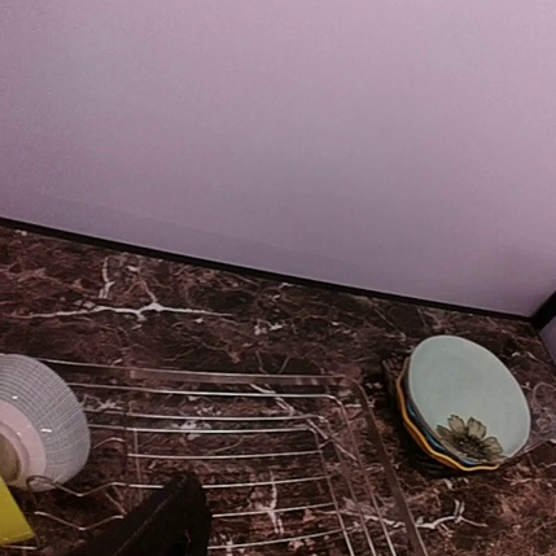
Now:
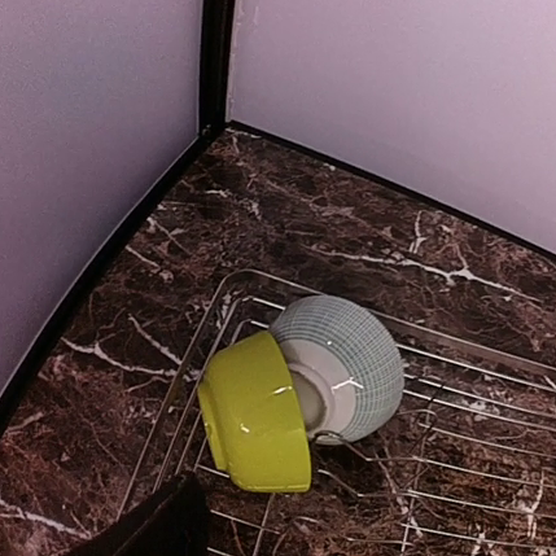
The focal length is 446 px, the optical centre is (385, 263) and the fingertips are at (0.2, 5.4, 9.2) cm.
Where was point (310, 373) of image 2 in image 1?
out of view
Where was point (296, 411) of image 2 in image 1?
out of view
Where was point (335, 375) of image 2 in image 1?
[17, 423]
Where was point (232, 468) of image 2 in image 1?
out of view
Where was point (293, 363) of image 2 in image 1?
out of view
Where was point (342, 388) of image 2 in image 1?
[25, 433]
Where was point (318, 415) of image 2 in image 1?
[14, 462]
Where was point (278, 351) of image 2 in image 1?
out of view
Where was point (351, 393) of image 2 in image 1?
[35, 435]
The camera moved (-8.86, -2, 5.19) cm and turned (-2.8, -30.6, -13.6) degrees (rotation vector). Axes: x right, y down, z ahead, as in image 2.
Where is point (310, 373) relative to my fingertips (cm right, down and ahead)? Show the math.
Match in image 1: out of view, so can't triangulate
Estimated depth ~ 26.3 cm
Right of the camera ~ -4.6 cm
Down from the camera ~ 6.7 cm
Offset = (right, down, depth) - fingertips = (-4.6, 6.7, 26.3) - (0.2, 5.4, 9.2) = (-4.8, 1.3, 17.1) cm
Would closing now pinch that exact spot? no
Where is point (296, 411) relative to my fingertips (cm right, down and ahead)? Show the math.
Match in image 1: out of view, so can't triangulate
Estimated depth ~ 23.5 cm
Right of the camera ~ -5.0 cm
Down from the camera ~ 8.2 cm
Offset = (right, down, depth) - fingertips = (-5.0, 8.2, 23.5) - (0.2, 5.4, 9.2) = (-5.2, 2.8, 14.3) cm
Would closing now pinch that exact spot? no
